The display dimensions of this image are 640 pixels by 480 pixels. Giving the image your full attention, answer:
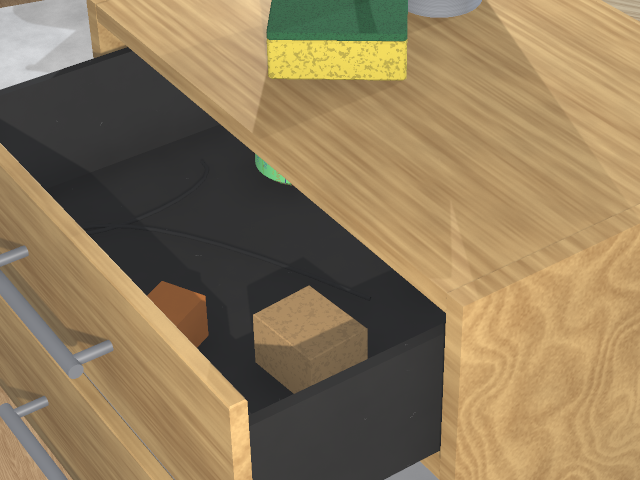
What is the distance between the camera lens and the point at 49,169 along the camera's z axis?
123.2 cm

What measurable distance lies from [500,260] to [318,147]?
0.552 ft

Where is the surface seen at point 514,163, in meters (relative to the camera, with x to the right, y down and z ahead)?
(0.128, -0.050, 1.013)

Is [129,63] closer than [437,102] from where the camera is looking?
No

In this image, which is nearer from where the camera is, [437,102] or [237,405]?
[237,405]

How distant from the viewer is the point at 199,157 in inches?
50.11

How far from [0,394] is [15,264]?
1.542 meters

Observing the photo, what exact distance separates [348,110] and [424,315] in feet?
0.520

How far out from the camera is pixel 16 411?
1.144 metres

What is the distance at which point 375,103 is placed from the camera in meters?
1.076

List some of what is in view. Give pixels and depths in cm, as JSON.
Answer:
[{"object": "box", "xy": [307, 339], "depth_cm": 101.7}]

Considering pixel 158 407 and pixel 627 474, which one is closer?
pixel 158 407

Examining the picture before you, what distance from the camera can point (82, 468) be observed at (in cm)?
114.1

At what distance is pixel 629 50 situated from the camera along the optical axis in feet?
3.702

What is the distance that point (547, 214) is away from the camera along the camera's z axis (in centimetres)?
96.7

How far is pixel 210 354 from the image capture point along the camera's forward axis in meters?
1.074

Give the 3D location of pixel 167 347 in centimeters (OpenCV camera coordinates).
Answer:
(-9.0, 6.3, 90.4)

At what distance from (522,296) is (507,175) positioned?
0.359 ft
